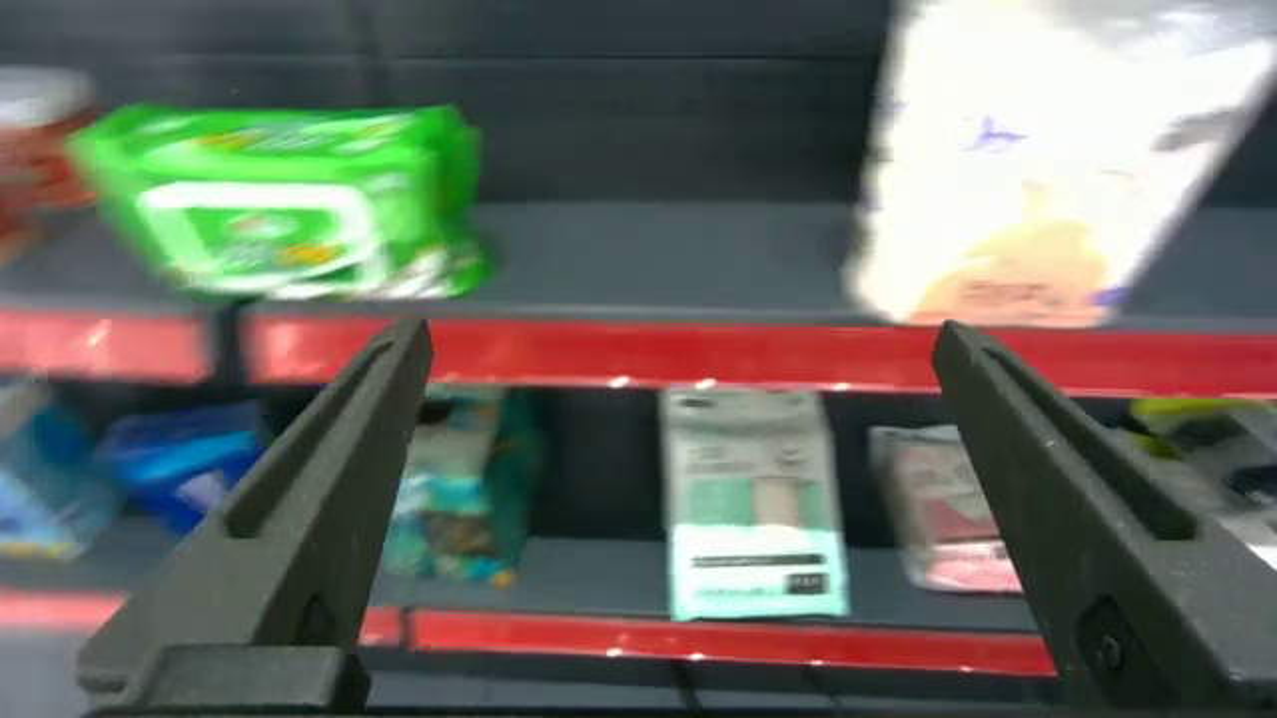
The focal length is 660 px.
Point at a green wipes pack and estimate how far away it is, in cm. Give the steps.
Location: (276, 202)
Edge pixels: (102, 201), (469, 204)
Span in the image = √((469 - 102)² + (204 - 201)²) = 367 px
Actual span ≈ 19.7 cm
Depth = focal length × actual span / span in the image = 660 × 19.7 / 367 = 35.4 cm
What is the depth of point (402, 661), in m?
0.962
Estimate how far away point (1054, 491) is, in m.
0.092
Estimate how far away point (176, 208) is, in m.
0.354
